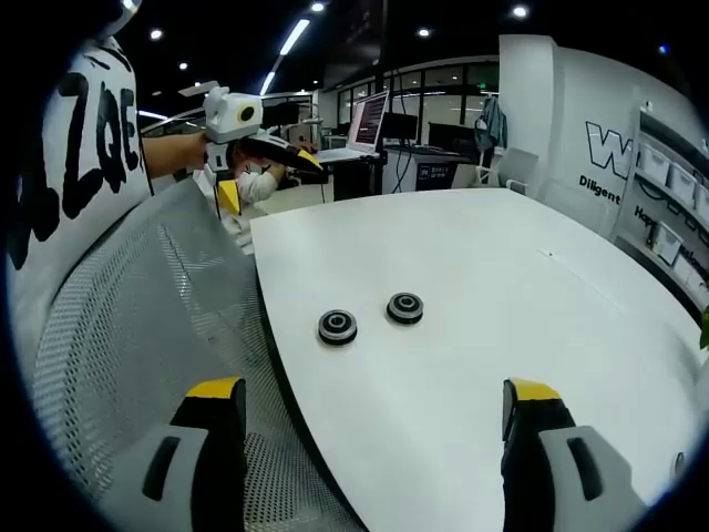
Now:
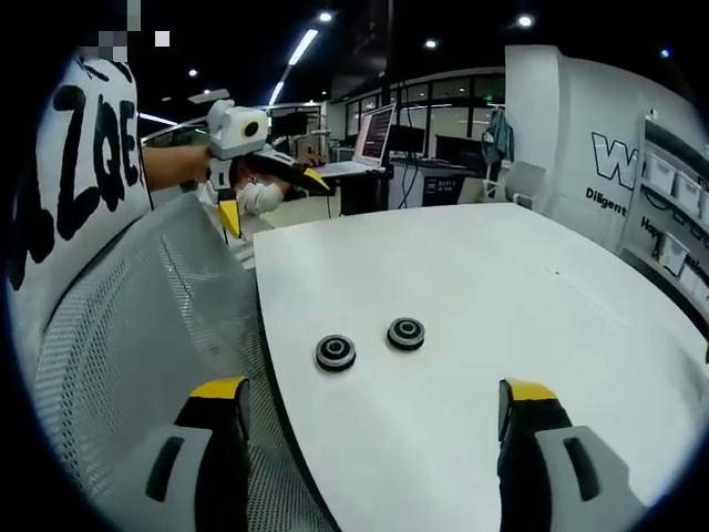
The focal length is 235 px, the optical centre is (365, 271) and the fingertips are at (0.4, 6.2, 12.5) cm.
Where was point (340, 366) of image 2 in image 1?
[342, 339]
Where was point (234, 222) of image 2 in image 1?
[234, 200]
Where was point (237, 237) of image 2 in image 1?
[237, 217]
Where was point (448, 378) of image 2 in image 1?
[447, 351]
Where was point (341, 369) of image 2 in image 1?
[343, 342]
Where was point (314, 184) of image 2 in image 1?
[309, 164]
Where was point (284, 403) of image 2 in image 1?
[288, 380]
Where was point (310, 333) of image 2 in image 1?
[312, 308]
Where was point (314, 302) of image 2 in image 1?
[313, 280]
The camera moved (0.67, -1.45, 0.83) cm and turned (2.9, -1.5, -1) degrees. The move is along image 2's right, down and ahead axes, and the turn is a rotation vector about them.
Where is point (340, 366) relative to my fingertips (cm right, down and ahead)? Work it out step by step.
Match in image 1: (342, 339)
Lens distortion: too large to triangulate
Depth ≈ 23.0 cm
Right of the camera ≈ -2.6 cm
Down from the camera ≈ 9.9 cm
From the fingertips = (right, down, depth) - fingertips = (-2.6, 9.9, 23.0) - (0.4, 6.2, 12.5) = (-3.0, 3.7, 10.5) cm
Is that point where the fingertips would close? no
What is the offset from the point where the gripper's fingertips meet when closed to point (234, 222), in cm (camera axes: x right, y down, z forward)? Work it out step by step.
Match in image 1: (234, 200)
Lens distortion: too large to triangulate
Depth ≈ 22.5 cm
Right of the camera ≈ -14.4 cm
Down from the camera ≈ -5.4 cm
From the fingertips = (right, down, depth) - fingertips = (-14.4, -5.4, 22.5) - (0.4, 6.2, 12.5) = (-14.8, -11.6, 10.0) cm
Is that point where the fingertips would close? no
